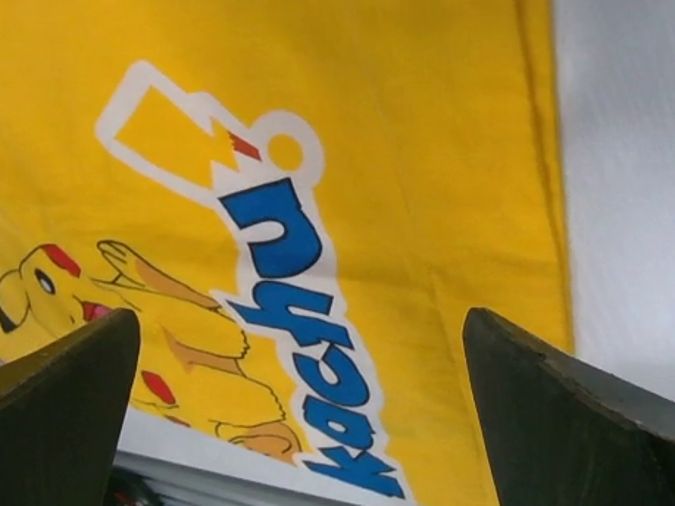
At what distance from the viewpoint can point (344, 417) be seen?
32.0cm

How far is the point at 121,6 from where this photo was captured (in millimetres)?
203

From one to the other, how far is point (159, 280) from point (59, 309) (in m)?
0.14

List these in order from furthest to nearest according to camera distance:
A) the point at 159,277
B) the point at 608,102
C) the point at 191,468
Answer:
1. the point at 191,468
2. the point at 159,277
3. the point at 608,102

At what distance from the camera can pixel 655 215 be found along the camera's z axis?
16.5 centimetres

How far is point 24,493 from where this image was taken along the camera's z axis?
88 millimetres

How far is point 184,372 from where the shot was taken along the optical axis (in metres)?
0.38

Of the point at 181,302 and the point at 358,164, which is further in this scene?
the point at 181,302

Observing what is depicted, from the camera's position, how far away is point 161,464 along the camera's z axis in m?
0.55

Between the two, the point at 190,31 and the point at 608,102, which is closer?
the point at 608,102

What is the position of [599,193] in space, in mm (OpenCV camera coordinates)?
(76, -17, 169)

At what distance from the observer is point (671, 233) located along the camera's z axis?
16.7 cm

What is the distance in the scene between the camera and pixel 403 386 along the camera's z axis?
0.902 ft

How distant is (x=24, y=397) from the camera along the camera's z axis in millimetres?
87

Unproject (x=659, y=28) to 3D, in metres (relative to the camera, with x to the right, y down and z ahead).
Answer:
(0.075, -0.052, 0.135)

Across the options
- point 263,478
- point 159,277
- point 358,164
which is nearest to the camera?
point 358,164

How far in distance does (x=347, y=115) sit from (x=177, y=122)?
0.08m

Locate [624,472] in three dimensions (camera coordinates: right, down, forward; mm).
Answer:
(38, 29, 77)

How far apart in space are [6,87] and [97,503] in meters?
0.23

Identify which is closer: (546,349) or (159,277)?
(546,349)

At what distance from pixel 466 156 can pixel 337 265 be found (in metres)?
0.08

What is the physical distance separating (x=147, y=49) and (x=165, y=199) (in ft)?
0.25

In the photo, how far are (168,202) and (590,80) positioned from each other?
187 millimetres
